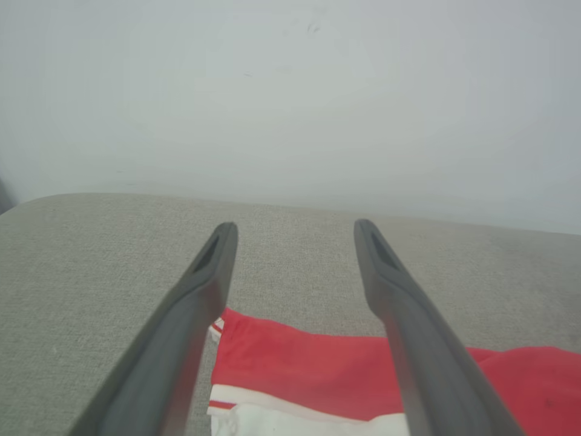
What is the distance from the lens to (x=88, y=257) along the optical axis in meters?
0.339

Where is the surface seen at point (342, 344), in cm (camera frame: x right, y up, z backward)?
(4.6, -11.1, -26.3)

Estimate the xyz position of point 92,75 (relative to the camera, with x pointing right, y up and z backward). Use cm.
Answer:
(-36.9, 26.6, -55.7)

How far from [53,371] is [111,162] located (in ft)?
1.752

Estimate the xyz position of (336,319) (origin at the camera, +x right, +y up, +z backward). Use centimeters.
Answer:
(4.6, -9.9, -29.3)

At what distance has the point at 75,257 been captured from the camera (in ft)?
1.111

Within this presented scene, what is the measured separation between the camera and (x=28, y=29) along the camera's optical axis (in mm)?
514

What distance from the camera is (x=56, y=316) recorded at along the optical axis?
273 mm

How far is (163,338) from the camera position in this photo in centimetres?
6.5

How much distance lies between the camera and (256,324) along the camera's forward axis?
247 millimetres

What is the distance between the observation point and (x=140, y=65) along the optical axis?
1.793ft

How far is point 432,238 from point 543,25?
0.462m

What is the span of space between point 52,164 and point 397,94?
750 mm

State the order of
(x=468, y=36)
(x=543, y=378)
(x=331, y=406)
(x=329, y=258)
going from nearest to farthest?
1. (x=331, y=406)
2. (x=543, y=378)
3. (x=329, y=258)
4. (x=468, y=36)

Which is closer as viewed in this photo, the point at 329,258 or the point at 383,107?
the point at 329,258

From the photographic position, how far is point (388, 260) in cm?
8.5

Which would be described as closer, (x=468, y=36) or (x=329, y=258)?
(x=329, y=258)

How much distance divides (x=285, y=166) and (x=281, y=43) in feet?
0.778

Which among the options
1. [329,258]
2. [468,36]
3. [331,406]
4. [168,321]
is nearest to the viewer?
[168,321]

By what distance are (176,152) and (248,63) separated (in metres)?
0.243

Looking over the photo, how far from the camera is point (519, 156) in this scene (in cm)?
62.8

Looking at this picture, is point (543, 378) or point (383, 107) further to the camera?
point (383, 107)

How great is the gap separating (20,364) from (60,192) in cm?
60.4
